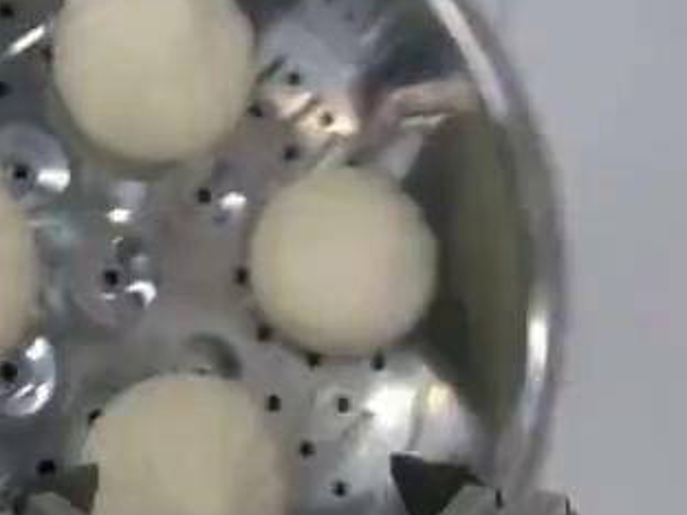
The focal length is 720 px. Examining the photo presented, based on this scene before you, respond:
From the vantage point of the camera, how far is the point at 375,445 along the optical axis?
0.969 ft

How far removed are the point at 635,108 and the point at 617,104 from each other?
0.048 ft

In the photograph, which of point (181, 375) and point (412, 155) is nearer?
point (181, 375)

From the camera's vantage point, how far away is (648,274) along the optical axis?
1.530 ft

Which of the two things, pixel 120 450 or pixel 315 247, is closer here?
pixel 120 450

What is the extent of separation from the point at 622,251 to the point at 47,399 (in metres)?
0.370

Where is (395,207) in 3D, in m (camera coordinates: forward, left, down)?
(0.269, -0.017, -0.017)

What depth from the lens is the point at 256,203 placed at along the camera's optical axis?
29.3 cm

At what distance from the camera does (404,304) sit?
270mm

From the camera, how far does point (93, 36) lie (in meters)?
0.234

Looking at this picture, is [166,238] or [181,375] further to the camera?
[166,238]

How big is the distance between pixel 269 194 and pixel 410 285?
7.1 cm

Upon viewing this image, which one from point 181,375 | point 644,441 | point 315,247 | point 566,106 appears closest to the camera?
point 181,375

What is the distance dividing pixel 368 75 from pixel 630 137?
25.3 cm

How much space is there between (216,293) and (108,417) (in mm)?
72

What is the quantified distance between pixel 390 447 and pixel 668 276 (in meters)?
0.243

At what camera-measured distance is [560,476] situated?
458 millimetres

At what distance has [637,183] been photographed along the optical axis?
0.486 m

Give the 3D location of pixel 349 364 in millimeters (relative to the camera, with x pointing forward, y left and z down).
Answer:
(297, -1, 44)

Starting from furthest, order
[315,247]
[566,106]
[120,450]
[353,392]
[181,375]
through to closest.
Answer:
[566,106], [353,392], [315,247], [181,375], [120,450]

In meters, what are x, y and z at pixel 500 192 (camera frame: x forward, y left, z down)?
(0.278, -0.056, -0.023)

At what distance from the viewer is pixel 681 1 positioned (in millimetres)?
485

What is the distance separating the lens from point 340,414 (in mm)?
293
